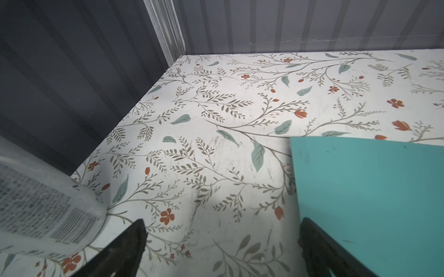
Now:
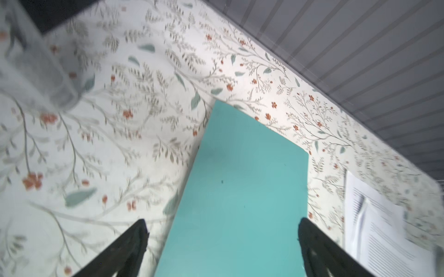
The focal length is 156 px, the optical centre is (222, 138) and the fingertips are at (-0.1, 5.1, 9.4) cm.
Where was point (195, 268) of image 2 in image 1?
out of view
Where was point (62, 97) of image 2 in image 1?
[75, 228]
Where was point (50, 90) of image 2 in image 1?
[49, 227]
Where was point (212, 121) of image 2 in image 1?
[301, 177]
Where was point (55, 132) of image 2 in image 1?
out of view
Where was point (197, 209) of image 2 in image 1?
out of view
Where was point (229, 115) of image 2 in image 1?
[322, 152]
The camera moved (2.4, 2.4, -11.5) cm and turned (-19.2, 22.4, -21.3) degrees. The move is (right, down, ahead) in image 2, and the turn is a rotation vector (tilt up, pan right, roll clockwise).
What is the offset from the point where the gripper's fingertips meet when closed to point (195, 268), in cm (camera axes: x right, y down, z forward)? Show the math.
In image 1: out of view, so can't triangulate
Estimated depth ~ 21.4 cm
Right of the camera ~ -3.7 cm
Down from the camera ~ 16.8 cm
Offset = (right, down, depth) - fingertips = (-3.7, 16.8, 21.4) - (-0.1, 5.1, 9.4) = (-3.6, 11.7, 12.0) cm
Is that point where the fingertips would close? no
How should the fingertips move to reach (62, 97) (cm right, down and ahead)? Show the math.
In image 1: (75, 228)
Lens distortion: small
With the camera's turn undone = (75, 228) rotated by (19.2, -22.4, 21.3) degrees = (-123, 101)
Shift in x = -123 - 62 = -185 px
Pixels from centre = -123 - 222 = -345 px
Depth = (focal length * move right - pixels from centre * move ahead) / shift = (156 * 2.4 - (-345) * (-11.5)) / (-185) = (374.4 - 3967.5) / (-185) = -3593.1 / (-185) = 19.4 cm
Right of the camera ~ -20.0 cm
Down from the camera ~ -4.8 cm
Offset = (right, down, depth) - fingertips = (-20.0, -4.8, 19.4) - (-0.1, 5.1, 9.4) = (-19.9, -9.9, 10.0) cm
Is that point where the fingertips would close? no
